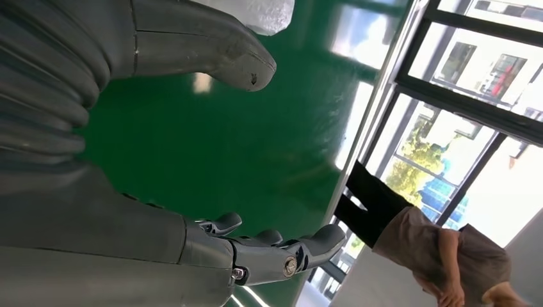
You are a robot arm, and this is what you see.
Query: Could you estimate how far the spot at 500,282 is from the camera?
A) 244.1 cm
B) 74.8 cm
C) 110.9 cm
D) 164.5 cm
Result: C)
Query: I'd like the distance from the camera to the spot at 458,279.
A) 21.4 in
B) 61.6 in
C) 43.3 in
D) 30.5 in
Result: C)
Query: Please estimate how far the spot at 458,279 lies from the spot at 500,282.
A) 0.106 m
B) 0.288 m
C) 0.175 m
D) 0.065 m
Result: C)
